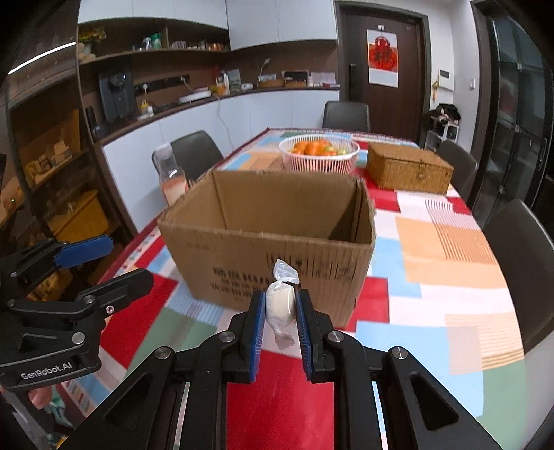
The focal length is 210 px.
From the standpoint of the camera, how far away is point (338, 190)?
284mm

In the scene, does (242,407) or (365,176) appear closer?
(242,407)

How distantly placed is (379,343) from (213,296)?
0.776ft

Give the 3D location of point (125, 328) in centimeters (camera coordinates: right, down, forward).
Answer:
(-26.0, 15.2, 26.6)

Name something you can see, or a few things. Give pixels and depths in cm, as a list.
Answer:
- open cardboard box (270, 249): 18.8 cm
- wrapped white candy (279, 305): 11.9 cm

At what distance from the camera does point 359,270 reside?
177mm

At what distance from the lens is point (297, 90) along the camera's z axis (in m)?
1.61

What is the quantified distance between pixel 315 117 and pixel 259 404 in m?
2.07

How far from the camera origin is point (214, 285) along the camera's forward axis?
25.7 cm

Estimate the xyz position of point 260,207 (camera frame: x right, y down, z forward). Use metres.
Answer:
(-0.031, -0.049, 0.338)

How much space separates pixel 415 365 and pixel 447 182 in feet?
2.12

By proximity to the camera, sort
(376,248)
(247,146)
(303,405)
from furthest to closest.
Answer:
(247,146) > (376,248) > (303,405)

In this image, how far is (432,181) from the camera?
0.48 meters

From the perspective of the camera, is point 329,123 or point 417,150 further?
point 329,123

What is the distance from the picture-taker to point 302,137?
716 millimetres

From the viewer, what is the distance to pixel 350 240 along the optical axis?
323mm

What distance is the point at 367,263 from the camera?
0.17 meters

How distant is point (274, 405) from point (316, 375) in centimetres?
19.1
